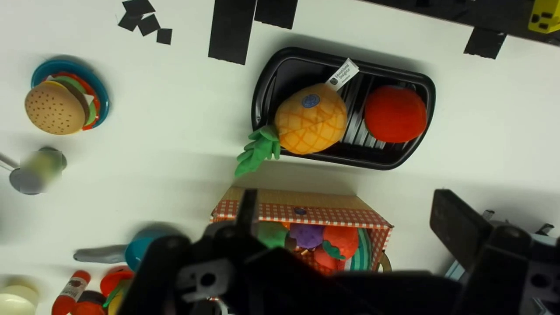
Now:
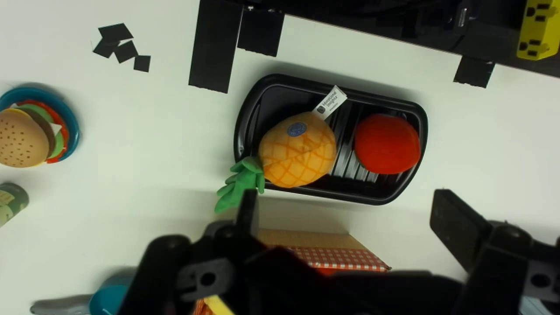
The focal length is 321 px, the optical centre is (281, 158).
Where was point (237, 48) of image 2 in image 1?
[254, 21]
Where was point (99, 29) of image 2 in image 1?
[124, 2]
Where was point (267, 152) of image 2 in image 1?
[283, 122]
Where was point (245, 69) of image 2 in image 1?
[262, 42]
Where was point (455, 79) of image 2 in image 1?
[465, 51]
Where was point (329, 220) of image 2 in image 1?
[338, 183]
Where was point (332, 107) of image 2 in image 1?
[344, 79]
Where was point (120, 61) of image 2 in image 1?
[143, 34]
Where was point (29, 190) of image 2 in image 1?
[66, 153]
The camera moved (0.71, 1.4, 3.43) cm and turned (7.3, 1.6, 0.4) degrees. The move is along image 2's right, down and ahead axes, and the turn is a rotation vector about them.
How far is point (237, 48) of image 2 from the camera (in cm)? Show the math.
Match in image 1: (254, 21)
Lens distortion: small
With the camera's turn undone = (254, 21) rotated by (-7.3, -1.6, -0.4) degrees = (246, 67)
Disparity in y = 67 − 48 = 19 px
Pixels from centre = 67 − 158 = -91 px
Depth = (focal length × move down − pixels from centre × move ahead) / disparity = (321 × 1.4 − (-91) × 3.43) / 19 = (449.4 − (-312.13)) / 19 = 761.53 / 19 = 40.1 cm
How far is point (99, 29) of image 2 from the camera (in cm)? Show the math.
Match in image 1: (124, 2)
Lens distortion: small
With the camera's turn undone = (124, 2) rotated by (-7.3, -1.6, -0.4) degrees = (120, 49)
Disparity in x = 120 − 99 = 21 px
Pixels from centre = 120 − 281 = -161 px
Depth = (focal length × move right − pixels from centre × move ahead) / disparity = (321 × 0.71 − (-161) × 3.43) / 21 = (227.91 − (-552.23)) / 21 = 780.14 / 21 = 37.1 cm
